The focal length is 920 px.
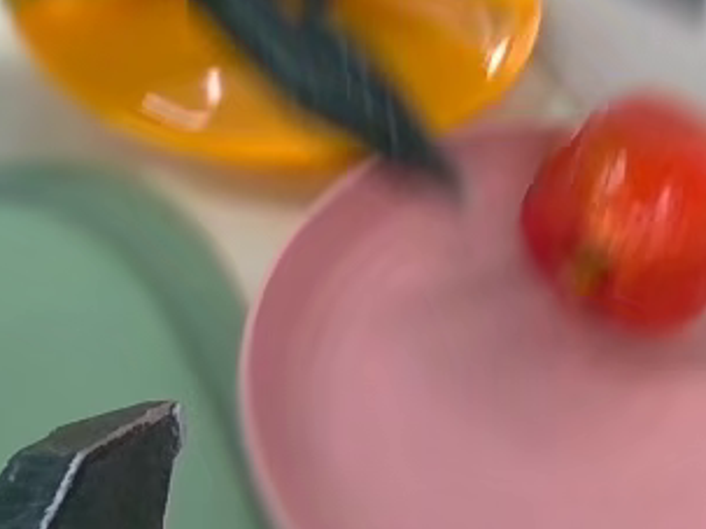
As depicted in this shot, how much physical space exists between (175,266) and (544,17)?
203mm

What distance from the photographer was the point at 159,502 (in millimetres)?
90

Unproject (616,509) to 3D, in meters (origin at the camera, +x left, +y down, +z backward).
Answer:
(-0.071, 0.066, -0.240)

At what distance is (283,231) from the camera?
0.30 m

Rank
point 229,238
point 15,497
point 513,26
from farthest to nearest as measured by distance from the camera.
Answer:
1. point 513,26
2. point 229,238
3. point 15,497

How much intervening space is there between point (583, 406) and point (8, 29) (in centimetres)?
25.6

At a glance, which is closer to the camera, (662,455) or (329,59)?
(329,59)

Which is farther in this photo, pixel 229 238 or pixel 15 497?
pixel 229 238

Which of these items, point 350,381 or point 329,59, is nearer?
point 329,59

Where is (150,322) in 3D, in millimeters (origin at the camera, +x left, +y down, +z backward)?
(58, 17, -272)

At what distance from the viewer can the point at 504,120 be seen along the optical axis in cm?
34.8

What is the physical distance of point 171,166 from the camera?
31.7 centimetres

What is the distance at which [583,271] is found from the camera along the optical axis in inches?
9.68

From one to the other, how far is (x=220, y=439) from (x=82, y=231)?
8.8 cm

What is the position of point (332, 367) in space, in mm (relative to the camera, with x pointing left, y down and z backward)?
(5, 29, -259)

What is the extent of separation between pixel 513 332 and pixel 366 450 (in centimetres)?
6.3

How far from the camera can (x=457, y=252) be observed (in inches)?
11.46

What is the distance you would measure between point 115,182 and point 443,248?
0.11m

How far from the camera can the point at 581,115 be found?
355 mm

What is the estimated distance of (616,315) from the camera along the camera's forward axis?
0.25m

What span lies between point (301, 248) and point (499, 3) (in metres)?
0.16

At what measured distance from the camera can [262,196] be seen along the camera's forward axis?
0.31 m

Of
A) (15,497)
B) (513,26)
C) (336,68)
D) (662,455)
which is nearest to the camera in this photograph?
(15,497)
